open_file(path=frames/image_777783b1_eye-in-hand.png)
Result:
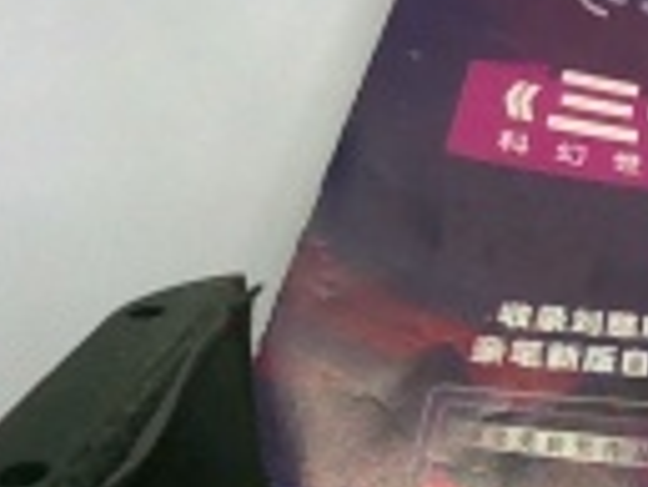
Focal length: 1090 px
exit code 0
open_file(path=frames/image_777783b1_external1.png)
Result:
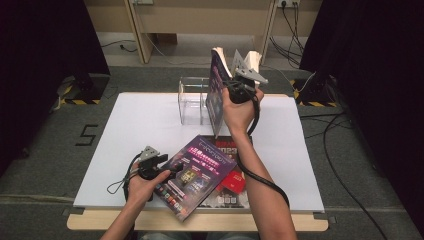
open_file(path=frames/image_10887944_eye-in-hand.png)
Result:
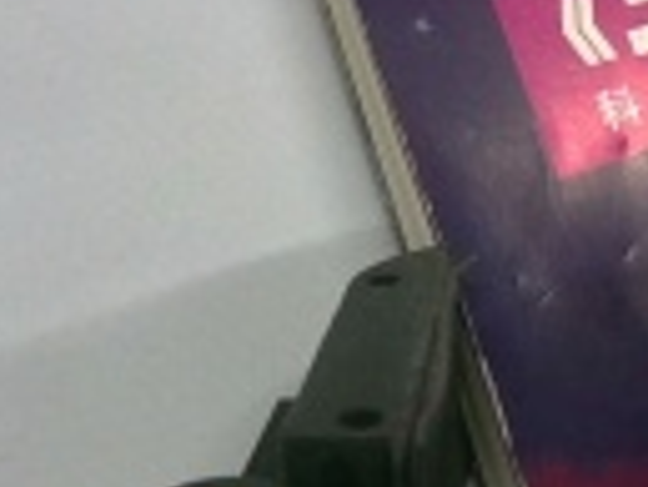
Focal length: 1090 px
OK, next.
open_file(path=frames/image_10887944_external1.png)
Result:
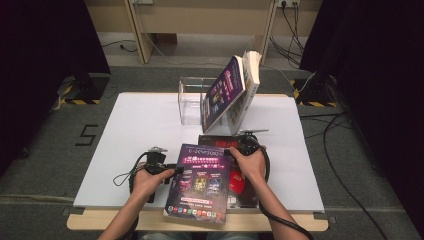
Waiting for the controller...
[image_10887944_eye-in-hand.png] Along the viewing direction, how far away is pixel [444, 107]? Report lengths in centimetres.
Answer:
Pixel [444, 107] lies at roughly 11.9 cm from the camera.
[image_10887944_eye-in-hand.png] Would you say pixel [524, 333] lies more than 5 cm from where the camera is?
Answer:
Yes.
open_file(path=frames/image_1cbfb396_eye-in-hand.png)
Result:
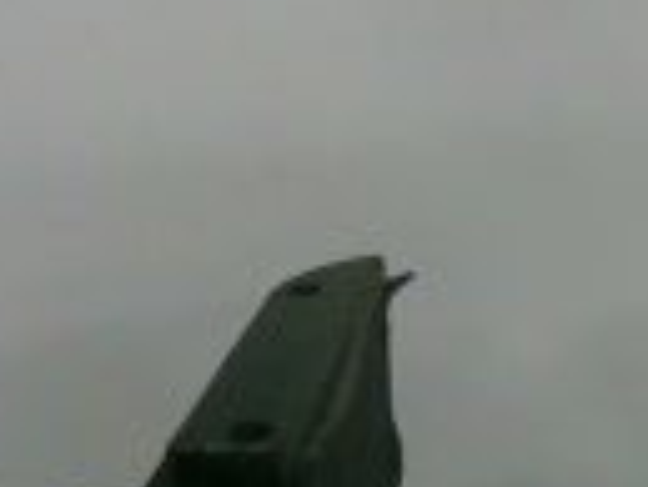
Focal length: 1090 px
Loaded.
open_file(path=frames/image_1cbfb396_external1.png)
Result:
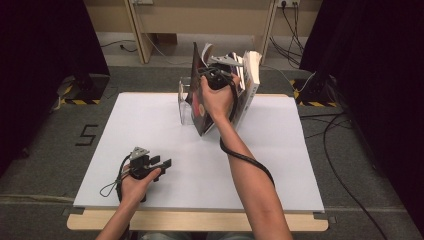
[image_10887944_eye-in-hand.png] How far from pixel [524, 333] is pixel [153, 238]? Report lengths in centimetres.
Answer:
Going straight from pixel [153, 238] to pixel [524, 333] covers 3.9 cm.
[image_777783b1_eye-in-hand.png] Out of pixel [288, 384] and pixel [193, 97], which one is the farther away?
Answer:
Of pixel [288, 384] and pixel [193, 97], the one sitting further away is pixel [193, 97].
